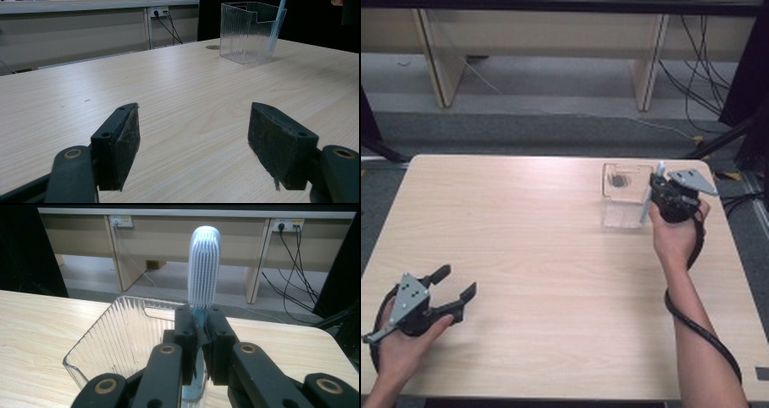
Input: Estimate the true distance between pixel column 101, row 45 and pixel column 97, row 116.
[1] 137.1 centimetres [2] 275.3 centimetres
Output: 1
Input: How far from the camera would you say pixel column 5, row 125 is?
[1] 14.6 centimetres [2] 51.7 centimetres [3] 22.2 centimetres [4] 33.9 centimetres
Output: 3
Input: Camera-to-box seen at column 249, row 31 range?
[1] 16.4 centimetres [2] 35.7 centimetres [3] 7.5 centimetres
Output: 2
